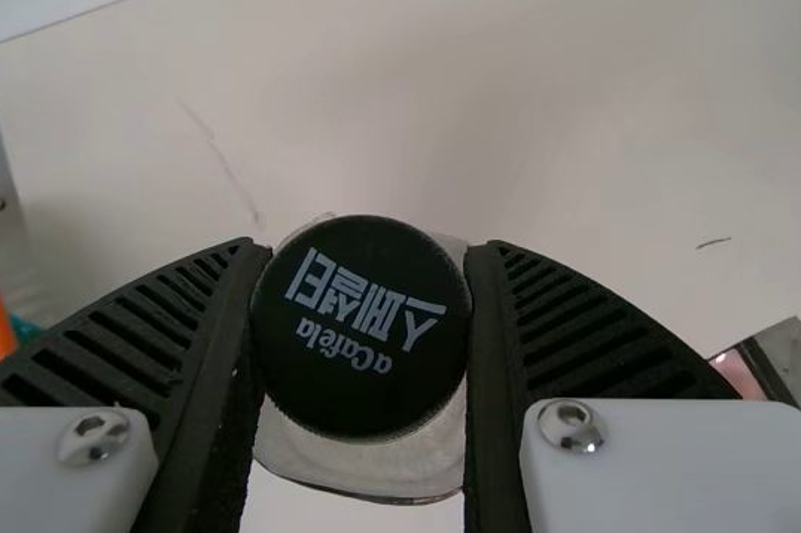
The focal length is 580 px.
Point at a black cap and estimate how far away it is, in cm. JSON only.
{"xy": [361, 304], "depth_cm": 10.0}
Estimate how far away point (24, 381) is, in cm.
8.0
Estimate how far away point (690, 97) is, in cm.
38.0
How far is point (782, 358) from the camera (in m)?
0.325
